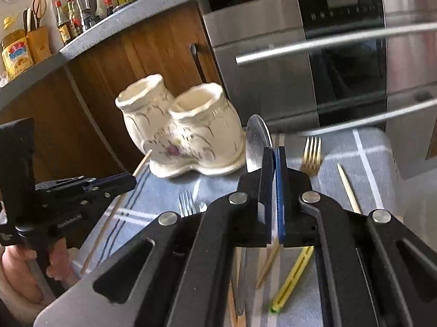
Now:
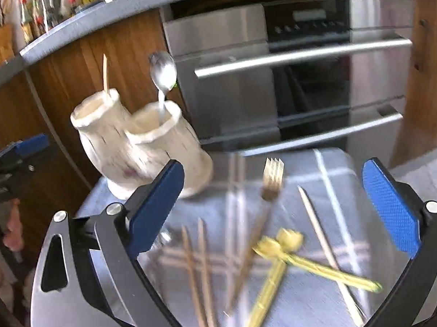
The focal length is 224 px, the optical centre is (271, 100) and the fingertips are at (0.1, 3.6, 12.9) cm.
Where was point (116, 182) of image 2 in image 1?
[158, 162]
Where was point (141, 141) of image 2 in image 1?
[184, 116]
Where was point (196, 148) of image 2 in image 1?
[237, 125]
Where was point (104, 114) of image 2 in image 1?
[148, 94]
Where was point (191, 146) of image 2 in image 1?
[232, 122]
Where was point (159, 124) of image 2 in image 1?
[202, 103]
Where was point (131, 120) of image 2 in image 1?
[175, 101]
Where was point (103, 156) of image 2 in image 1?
[146, 135]
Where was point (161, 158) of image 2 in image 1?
[204, 134]
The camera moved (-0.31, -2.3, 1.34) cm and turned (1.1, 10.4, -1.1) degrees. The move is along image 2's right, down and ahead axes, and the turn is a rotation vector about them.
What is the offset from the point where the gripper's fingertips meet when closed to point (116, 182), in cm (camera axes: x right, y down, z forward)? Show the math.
In image 1: (158, 162)
Lens distortion: too large to triangulate
Depth ≈ 24.4 cm
Right of the camera ≈ -21.8 cm
Down from the camera ≈ 11.6 cm
From the fingertips = (right, down, depth) − fingertips = (-21.8, 11.6, 24.4) − (0.1, 3.6, 12.9) = (-21.9, 8.0, 11.5) cm
Between the fingers? no
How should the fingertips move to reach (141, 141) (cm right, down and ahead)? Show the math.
In image 1: (184, 116)
Lens distortion: too large to triangulate
Depth ≈ 21.6 cm
Right of the camera ≈ -14.4 cm
Down from the camera ≈ 4.6 cm
From the fingertips = (right, down, depth) − fingertips = (-14.4, 4.6, 21.6) − (0.1, 3.6, 12.9) = (-14.5, 1.0, 8.7) cm
Between the fingers? no
